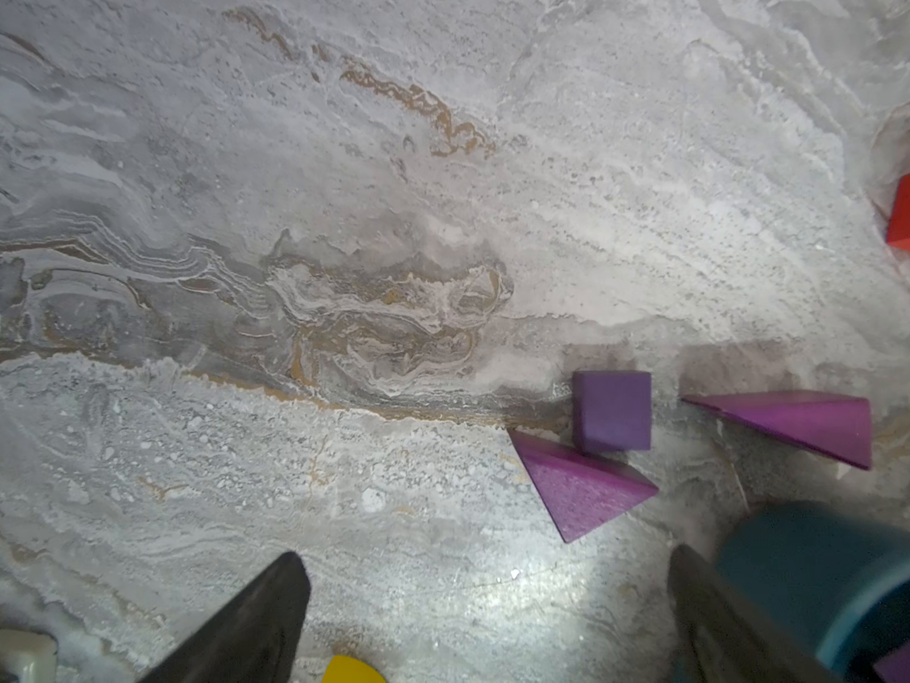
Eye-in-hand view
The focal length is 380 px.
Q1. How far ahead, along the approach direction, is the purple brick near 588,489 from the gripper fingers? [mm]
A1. Approximately 41 mm.

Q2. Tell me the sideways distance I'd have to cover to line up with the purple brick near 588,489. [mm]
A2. 37 mm to the right.

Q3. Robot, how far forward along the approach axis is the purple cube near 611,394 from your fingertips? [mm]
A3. That'd be 67 mm.

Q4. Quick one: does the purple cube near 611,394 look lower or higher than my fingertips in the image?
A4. The purple cube near 611,394 is higher in the image.

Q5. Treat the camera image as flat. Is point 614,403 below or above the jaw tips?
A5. Point 614,403 appears above the jaw tips in the camera image.

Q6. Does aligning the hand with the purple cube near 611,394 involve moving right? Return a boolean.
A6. true

